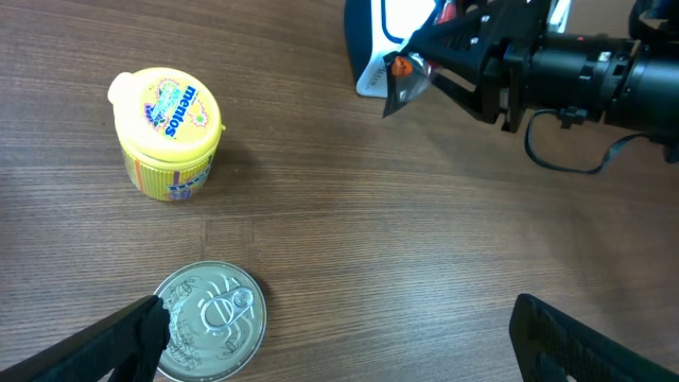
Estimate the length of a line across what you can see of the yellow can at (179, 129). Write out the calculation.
Physical size ~ 5.3 cm
Opposite edges: (121, 144), (219, 119)
Apparent size = sqrt((219 - 121)**2 + (144 - 119)**2) = 101 px
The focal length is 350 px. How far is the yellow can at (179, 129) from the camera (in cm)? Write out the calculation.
Depth = focal length * physical size / apparent size = 350 * 5.3 / 101 = 18.4 cm
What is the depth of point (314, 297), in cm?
28.9
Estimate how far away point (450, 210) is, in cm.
38.4
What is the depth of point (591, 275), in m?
0.463
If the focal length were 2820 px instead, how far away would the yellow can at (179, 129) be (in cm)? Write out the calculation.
Depth = focal length * physical size / apparent size = 2820 * 5.3 / 101 = 148.0 cm
